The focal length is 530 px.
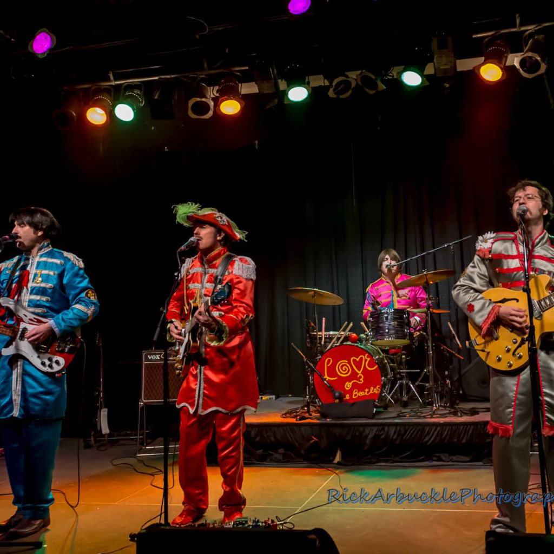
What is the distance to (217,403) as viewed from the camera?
3.46 metres

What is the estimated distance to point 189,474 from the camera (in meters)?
3.50

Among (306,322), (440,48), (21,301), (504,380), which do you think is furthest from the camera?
(306,322)

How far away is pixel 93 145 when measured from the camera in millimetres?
7477

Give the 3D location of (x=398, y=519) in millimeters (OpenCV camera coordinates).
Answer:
(829, 1657, 3652)

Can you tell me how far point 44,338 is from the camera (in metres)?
3.64

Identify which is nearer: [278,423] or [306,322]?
[278,423]

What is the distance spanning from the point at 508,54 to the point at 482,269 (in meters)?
3.38

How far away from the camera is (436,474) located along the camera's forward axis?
503cm

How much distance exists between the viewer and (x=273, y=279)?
896cm

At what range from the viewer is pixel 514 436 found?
3041 mm

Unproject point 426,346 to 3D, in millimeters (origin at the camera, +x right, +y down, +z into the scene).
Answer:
(2002, 934, 7184)

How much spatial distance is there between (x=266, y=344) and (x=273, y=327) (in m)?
0.32

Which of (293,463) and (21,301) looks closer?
(21,301)

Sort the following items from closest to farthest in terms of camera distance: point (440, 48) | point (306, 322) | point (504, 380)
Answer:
point (504, 380) → point (440, 48) → point (306, 322)

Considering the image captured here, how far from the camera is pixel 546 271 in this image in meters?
3.21

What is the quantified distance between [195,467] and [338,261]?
18.6 feet

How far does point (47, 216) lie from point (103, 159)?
390cm

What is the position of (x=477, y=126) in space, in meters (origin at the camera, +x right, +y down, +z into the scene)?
(2.84, -2.12, 7.56)

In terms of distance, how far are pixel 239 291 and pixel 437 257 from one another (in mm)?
5418

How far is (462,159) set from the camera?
8.13 meters

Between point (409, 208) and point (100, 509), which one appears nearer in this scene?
point (100, 509)

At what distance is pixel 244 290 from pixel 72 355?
1328mm
